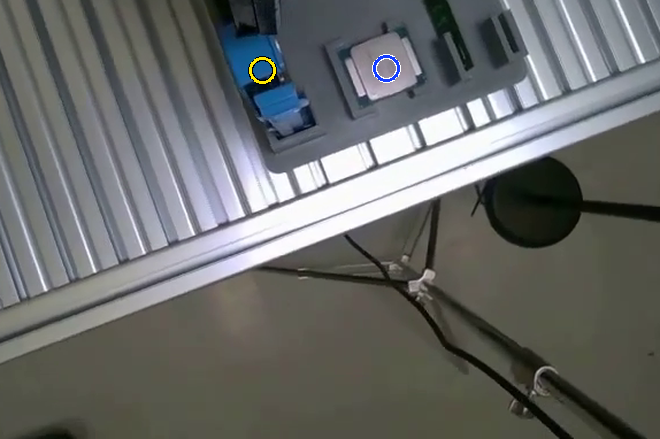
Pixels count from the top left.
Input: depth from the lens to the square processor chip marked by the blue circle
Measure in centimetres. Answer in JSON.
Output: {"estimate_cm": 32.2}
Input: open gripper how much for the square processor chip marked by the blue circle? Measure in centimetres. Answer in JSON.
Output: {"estimate_cm": 5.0}
